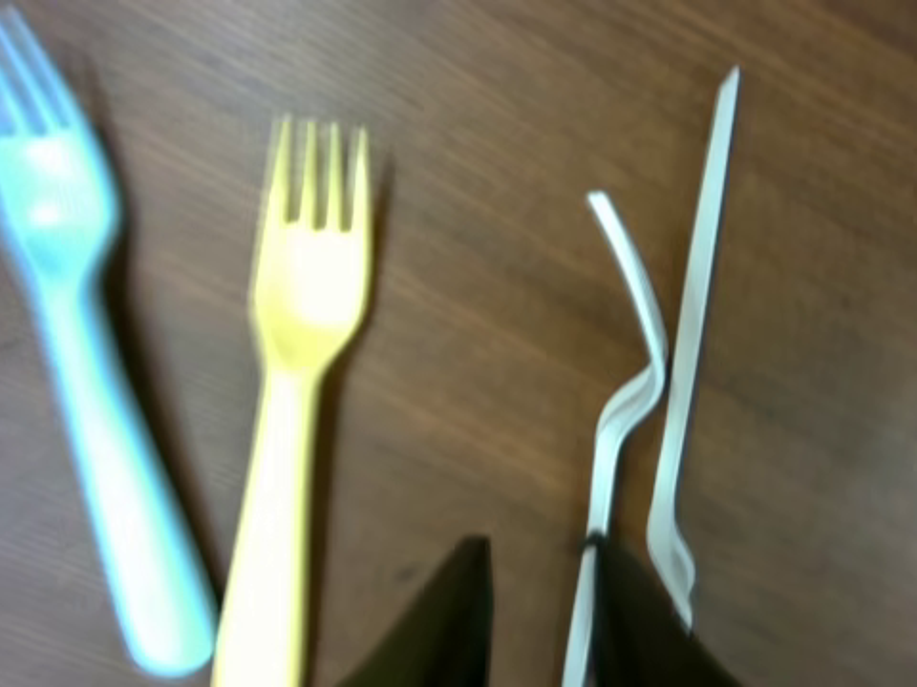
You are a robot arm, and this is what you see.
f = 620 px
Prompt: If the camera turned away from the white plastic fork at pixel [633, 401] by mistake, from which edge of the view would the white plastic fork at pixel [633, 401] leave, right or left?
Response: right

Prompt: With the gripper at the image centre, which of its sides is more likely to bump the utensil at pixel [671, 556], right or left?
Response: right

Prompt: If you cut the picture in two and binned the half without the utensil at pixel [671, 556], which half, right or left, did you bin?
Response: left

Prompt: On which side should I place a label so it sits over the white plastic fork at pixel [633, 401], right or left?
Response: right

